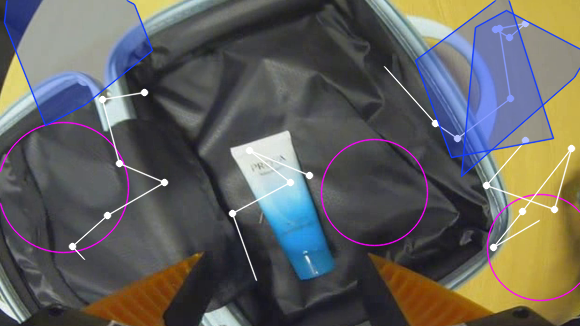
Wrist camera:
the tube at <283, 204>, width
My estimate is 42 millimetres.

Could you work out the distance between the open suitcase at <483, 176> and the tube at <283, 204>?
Roughly 152 millimetres.

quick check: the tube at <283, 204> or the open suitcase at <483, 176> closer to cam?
That's the open suitcase.

